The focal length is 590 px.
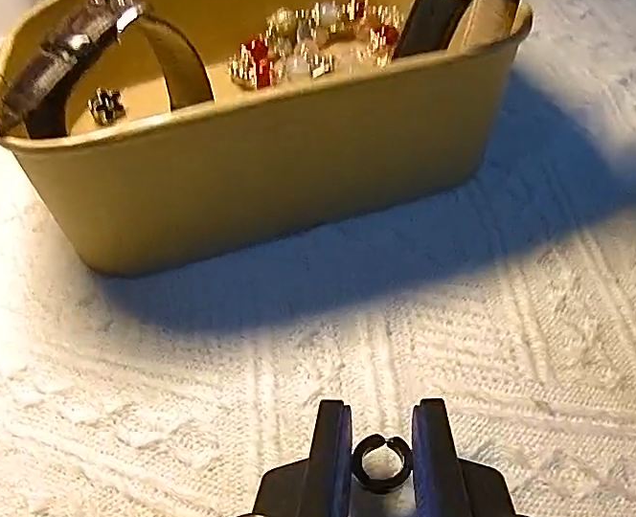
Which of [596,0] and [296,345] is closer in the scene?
[296,345]

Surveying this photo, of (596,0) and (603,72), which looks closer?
(603,72)

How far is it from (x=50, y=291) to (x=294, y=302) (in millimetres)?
77

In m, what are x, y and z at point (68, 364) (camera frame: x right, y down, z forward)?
(-0.070, 0.029, 0.152)

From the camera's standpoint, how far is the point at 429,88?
147 millimetres

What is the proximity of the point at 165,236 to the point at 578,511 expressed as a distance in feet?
0.42

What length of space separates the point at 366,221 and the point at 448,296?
37 millimetres

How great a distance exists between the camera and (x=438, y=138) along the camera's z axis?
0.17m

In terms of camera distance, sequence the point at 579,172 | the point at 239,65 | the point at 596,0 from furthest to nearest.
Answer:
1. the point at 596,0
2. the point at 239,65
3. the point at 579,172

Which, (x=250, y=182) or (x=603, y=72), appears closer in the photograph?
(x=250, y=182)

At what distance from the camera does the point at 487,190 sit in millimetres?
188

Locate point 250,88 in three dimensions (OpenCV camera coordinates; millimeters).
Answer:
(-27, -66, 224)

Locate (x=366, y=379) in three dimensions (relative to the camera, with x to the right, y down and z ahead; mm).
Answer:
(12, 30, 145)

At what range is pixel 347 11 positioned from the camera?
0.765ft

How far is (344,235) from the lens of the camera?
0.18m

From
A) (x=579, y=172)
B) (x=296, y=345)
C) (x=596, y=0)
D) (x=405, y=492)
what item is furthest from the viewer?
(x=596, y=0)

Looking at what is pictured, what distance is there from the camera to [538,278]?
0.16 meters

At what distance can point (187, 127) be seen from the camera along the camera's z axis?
0.13m

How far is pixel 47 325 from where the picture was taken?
16.2cm

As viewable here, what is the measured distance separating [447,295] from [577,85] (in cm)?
13.1

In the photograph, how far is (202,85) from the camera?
0.588ft

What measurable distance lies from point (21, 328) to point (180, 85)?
0.09 metres

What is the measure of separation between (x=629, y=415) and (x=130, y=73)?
21.7 cm
